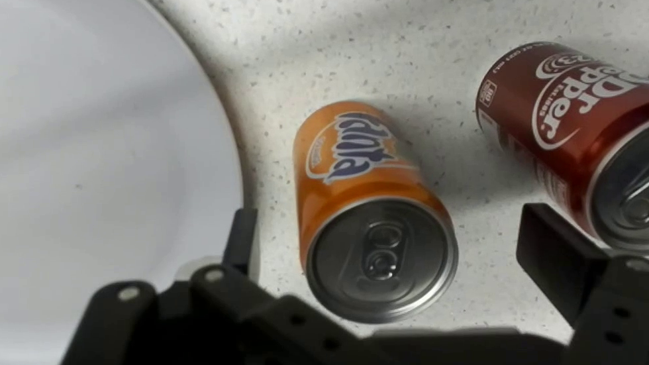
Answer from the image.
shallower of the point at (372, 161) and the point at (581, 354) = the point at (581, 354)
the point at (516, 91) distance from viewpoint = 0.216 m
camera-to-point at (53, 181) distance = 0.252 m
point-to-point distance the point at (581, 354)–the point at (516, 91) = 0.157 m
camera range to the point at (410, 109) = 0.256 m
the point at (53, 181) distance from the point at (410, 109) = 0.194 m
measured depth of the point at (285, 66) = 0.240 m
